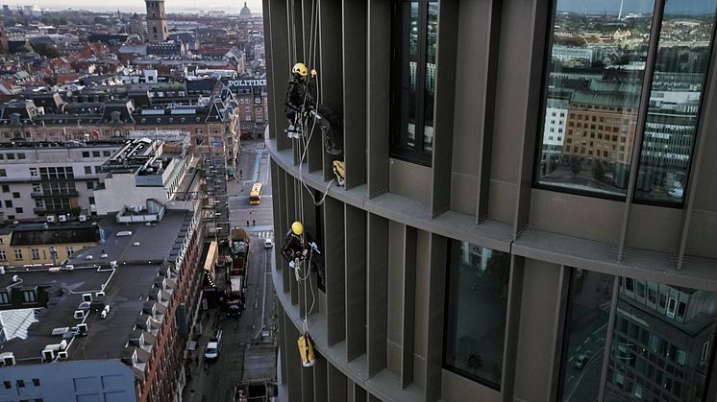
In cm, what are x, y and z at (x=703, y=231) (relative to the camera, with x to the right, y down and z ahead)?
(547, 49, 946)

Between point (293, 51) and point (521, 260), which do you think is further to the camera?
point (293, 51)

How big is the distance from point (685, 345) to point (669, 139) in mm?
3427

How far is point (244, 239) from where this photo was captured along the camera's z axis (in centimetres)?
7919

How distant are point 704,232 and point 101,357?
108 feet

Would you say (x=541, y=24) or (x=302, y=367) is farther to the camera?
(x=302, y=367)

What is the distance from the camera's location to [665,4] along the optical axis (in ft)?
28.8

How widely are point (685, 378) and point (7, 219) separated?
8608 centimetres

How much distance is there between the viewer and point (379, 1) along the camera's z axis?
12.2 metres

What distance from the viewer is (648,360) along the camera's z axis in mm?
10164

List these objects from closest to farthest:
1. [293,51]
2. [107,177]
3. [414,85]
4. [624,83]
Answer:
[624,83] → [414,85] → [293,51] → [107,177]

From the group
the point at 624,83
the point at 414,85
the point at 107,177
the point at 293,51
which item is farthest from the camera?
the point at 107,177

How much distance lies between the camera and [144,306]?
40.4 meters

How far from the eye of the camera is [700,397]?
32.7ft

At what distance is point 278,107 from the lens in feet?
61.7

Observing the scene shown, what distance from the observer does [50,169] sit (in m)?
76.2

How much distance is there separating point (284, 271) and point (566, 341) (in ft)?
36.4

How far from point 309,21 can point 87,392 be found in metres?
28.6

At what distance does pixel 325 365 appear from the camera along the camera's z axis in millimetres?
16953

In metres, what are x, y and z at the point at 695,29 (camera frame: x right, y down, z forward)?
(4.96, -2.53, 8.77)

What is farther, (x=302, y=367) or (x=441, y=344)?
(x=302, y=367)

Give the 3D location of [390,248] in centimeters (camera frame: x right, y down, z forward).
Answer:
(74, 108, 1362)

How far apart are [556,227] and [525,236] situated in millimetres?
585
